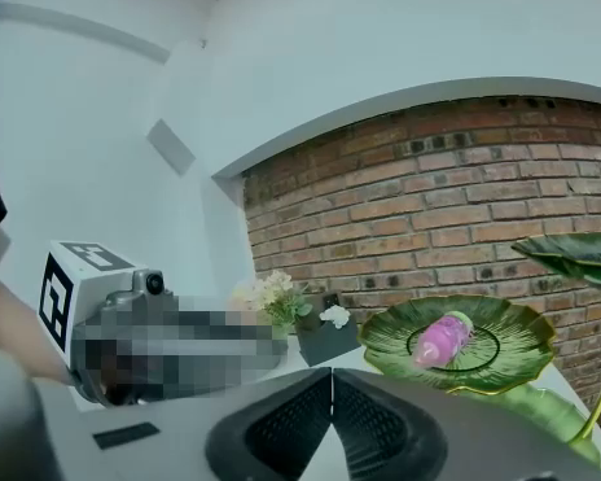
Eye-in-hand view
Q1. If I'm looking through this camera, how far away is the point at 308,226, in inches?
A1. Close to 28.5 inches.

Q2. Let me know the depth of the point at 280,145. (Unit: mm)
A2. Its depth is about 677 millimetres.

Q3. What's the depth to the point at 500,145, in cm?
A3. I'd estimate 38.0 centimetres.

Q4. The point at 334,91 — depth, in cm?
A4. Its depth is about 50.1 centimetres.

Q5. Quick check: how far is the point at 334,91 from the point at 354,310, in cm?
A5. My estimate is 69.2 centimetres.

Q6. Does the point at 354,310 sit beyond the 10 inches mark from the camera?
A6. Yes

